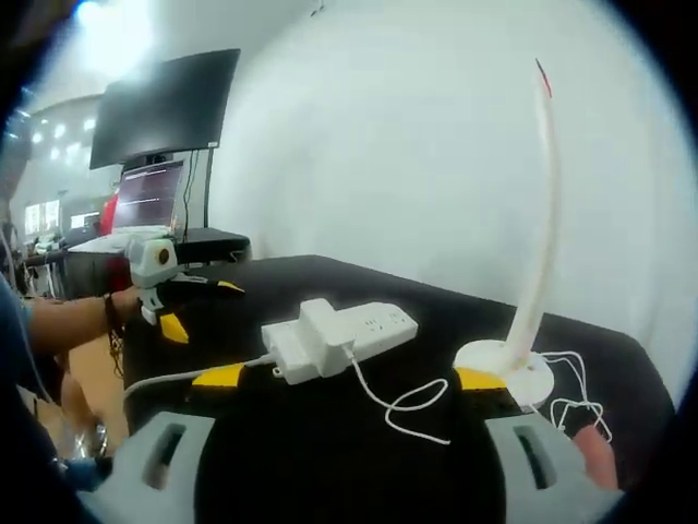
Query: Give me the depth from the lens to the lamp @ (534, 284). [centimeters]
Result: 18.9
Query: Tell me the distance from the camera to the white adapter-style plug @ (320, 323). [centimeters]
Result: 20.2
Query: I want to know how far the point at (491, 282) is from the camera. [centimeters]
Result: 49.6
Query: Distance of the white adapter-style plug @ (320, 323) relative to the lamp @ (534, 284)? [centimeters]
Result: 22.8
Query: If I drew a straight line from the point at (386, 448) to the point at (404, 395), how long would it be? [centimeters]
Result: 6.8
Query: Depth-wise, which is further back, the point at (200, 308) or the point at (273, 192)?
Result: point at (273, 192)
